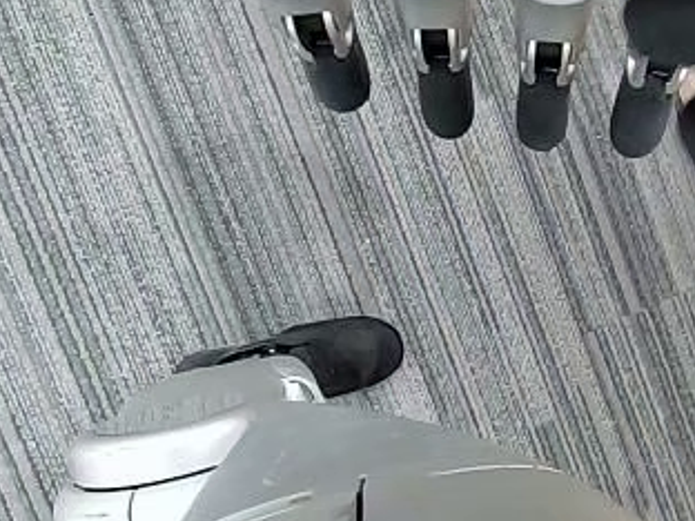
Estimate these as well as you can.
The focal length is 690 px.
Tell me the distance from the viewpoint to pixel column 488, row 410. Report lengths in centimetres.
~62.6cm.
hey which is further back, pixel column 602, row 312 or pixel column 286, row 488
Pixel column 602, row 312.
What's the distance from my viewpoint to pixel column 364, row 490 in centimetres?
~12.3cm.
